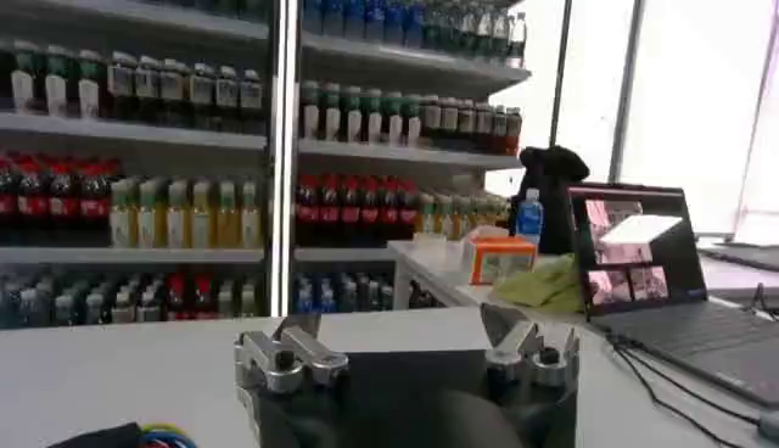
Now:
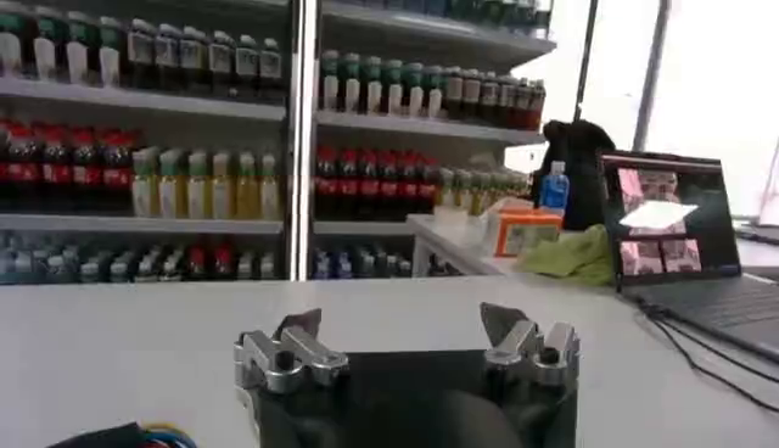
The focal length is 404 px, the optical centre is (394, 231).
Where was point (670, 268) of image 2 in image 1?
[637, 297]
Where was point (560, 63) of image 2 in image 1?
[536, 89]
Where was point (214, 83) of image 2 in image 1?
[195, 114]
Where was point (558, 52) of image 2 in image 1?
[532, 80]
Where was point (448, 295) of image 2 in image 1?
[421, 329]
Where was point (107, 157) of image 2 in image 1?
[85, 188]
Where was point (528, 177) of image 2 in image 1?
[506, 201]
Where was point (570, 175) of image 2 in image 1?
[544, 203]
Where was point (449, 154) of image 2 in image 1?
[429, 179]
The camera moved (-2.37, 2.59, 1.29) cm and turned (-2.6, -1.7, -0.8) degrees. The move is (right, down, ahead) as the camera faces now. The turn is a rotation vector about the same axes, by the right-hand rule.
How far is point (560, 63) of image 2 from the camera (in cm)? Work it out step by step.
Match in image 1: (536, 89)
Lens distortion: small
With the camera's turn undone = (536, 89) rotated by (2.6, 1.7, 0.8) degrees = (554, 68)
Parallax in x = 554 - 560 = -6 px, too small to triangulate
Depth ≈ 205.0 cm
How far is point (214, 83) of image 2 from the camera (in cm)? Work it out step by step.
Match in image 1: (195, 114)
Lens distortion: small
With the camera's turn undone = (195, 114) rotated by (2.6, 1.7, 0.8) degrees = (209, 93)
Parallax in y = 93 - 83 = 10 px
Pixels from centre = 93 - 231 = -138 px
Depth = (focal length * move down - pixels from centre * move ahead) / parallax = (404 * 2.59 - (-138) * 1.29) / 10 = (1046.36 - (-178.02)) / 10 = 1224.38 / 10 = 122.4 cm
